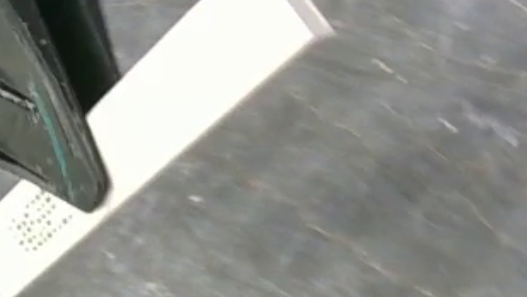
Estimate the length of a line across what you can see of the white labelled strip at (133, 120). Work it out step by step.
Real size: about 2.8 cm
Edge pixels: (109, 92), (168, 163)
Size in pixels = sqrt((168 - 109)^2 + (163 - 92)^2) = 92 px
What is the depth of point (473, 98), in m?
0.372
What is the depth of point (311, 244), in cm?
38.5
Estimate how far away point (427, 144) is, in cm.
37.5
